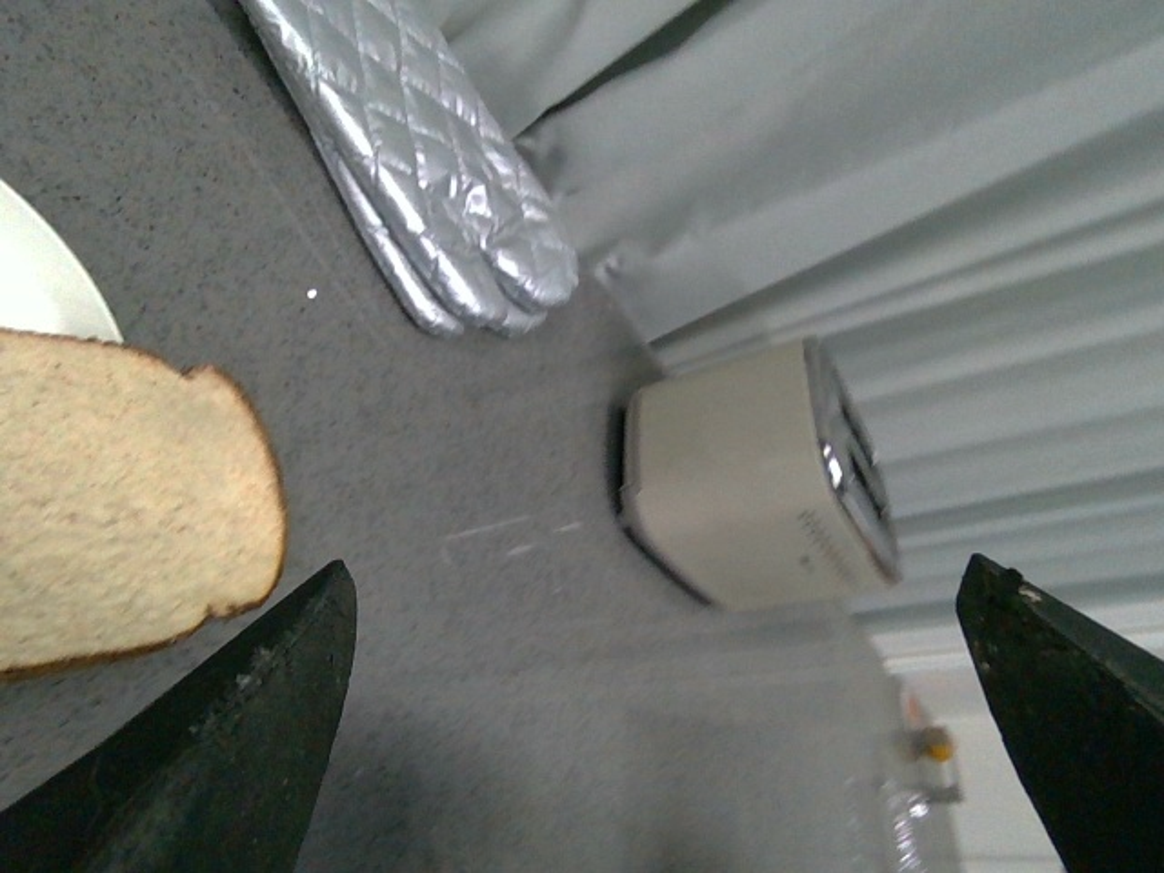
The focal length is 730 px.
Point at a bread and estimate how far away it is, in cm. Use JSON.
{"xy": [110, 493], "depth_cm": 22.8}
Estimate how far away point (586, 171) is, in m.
0.587
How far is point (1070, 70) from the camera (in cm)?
49.8
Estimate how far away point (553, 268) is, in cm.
51.0
